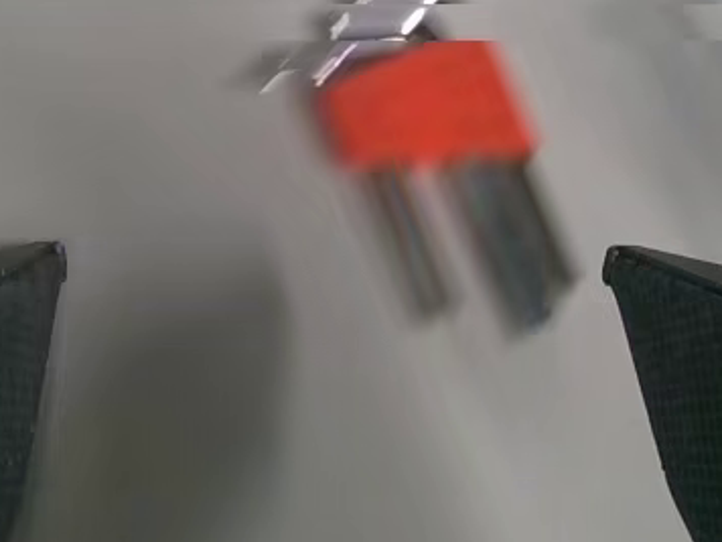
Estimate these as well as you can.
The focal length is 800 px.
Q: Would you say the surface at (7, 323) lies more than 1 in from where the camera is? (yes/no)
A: yes
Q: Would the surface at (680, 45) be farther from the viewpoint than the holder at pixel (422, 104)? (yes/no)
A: yes
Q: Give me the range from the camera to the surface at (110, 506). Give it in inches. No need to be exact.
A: 4 in
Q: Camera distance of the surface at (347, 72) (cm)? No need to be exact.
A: 15 cm
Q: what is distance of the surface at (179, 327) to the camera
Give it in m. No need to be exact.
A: 0.11 m
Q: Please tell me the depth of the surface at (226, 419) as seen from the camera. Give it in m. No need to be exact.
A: 0.11 m
